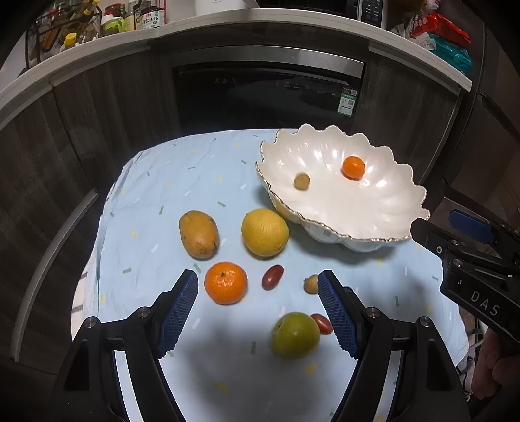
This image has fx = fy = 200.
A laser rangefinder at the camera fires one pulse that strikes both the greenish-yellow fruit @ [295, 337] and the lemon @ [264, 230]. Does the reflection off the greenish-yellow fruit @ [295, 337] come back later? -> no
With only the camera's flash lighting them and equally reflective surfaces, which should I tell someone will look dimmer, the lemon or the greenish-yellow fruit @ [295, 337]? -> the lemon
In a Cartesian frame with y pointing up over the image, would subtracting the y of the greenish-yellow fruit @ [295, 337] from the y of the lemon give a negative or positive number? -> positive
